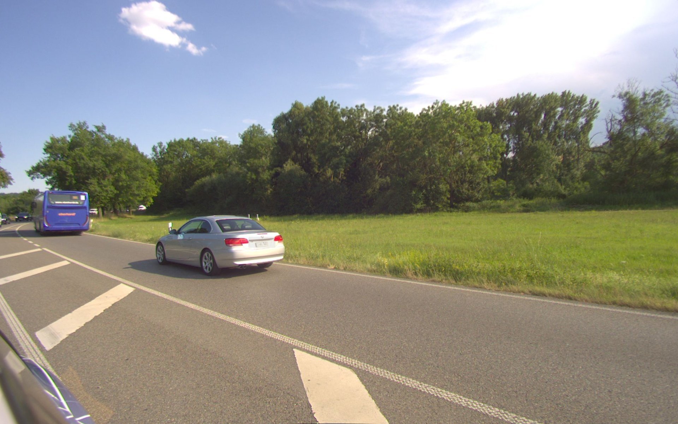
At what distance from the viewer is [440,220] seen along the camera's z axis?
31.8 metres

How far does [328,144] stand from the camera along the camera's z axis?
170 ft

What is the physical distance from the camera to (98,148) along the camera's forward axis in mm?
55520

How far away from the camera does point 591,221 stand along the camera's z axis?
23.0 meters

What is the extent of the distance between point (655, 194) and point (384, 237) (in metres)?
29.6

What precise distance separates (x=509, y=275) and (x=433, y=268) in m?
1.50

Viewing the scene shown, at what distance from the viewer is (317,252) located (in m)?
7.44

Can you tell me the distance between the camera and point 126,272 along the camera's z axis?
8.93m

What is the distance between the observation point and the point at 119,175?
5998cm

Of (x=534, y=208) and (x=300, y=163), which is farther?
(x=300, y=163)

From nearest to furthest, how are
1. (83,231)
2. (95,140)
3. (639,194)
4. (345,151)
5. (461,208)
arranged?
(83,231) < (639,194) < (461,208) < (345,151) < (95,140)

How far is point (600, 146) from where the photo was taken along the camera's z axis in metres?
36.9

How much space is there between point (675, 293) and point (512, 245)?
7.90 m

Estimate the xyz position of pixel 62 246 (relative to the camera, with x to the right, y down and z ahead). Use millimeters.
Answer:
(-12911, 1658, 16753)

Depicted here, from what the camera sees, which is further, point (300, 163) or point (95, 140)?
point (300, 163)

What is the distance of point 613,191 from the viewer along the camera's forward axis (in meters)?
40.9

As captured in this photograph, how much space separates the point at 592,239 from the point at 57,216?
29.4 metres

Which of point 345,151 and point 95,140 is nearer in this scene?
point 345,151

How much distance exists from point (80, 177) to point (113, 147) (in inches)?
280

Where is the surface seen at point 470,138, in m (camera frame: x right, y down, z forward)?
(15.51, -8.02, 40.08)

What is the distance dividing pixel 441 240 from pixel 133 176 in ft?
191

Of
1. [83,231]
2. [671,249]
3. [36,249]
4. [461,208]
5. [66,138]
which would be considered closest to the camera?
[671,249]

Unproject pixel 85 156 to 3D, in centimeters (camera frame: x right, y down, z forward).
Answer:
(-3749, -794, 5330)
